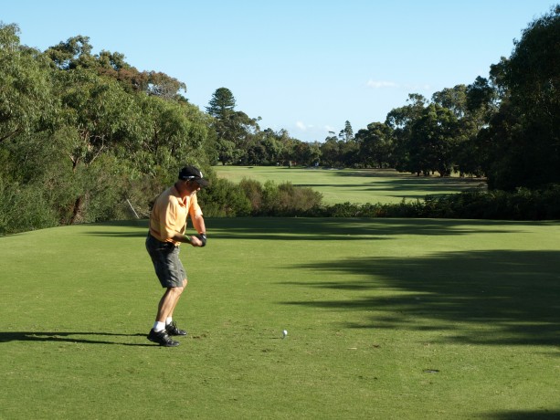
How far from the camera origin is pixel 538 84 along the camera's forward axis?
107ft

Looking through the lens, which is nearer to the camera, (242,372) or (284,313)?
(242,372)

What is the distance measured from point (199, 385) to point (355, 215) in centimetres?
3745

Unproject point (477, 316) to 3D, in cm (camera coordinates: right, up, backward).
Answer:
(272, -147, -1085)

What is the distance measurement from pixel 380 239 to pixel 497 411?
17805mm

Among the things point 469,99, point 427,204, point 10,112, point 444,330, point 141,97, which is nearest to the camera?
point 444,330

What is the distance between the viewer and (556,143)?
5234 centimetres

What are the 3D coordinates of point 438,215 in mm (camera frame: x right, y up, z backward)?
(8512, -269, -42188)

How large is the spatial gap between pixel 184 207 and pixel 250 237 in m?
15.3

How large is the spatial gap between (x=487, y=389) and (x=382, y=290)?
633cm

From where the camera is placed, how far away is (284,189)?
2415 inches

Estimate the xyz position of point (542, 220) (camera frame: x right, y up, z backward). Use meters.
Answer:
(12.76, -0.51, -38.34)

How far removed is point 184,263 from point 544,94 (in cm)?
2162

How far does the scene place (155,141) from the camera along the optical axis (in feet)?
200

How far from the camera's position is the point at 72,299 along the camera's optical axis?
12.3 m

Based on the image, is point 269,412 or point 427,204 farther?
point 427,204

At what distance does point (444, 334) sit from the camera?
9.59 m

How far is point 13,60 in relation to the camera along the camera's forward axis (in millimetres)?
34188

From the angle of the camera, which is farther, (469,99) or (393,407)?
(469,99)

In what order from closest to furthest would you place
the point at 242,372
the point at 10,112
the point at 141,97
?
the point at 242,372 → the point at 10,112 → the point at 141,97

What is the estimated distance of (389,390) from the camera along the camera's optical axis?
23.2 feet

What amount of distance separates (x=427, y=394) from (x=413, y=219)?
3105 cm

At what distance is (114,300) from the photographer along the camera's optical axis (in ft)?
39.9
